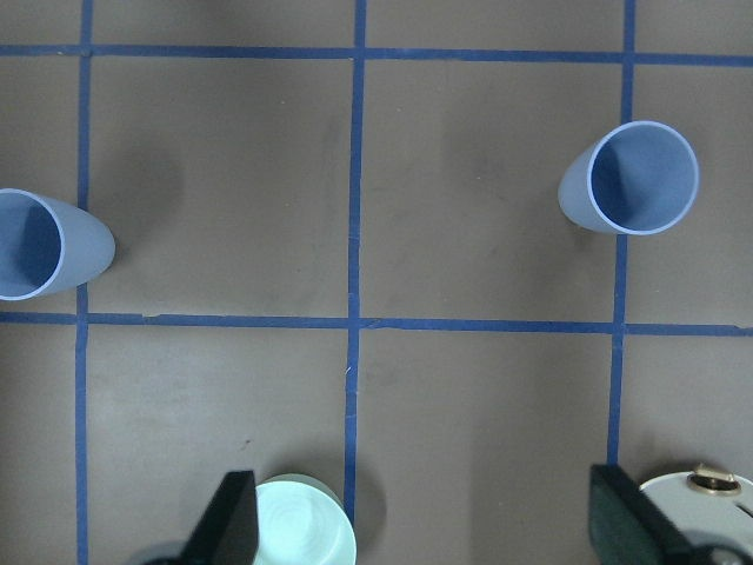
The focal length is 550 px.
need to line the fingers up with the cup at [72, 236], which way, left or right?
For alignment with the cup at [72, 236], the direction of travel is left.

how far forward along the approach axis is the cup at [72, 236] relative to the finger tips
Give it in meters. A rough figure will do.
The forward offset of the cup at [72, 236] from the gripper's fingertips along the gripper's axis is 0.25 metres.

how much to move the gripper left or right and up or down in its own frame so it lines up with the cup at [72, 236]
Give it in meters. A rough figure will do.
The sideways and vertical offset from the gripper's axis to the cup at [72, 236] is 0.24 metres to the left and 0.07 metres up.

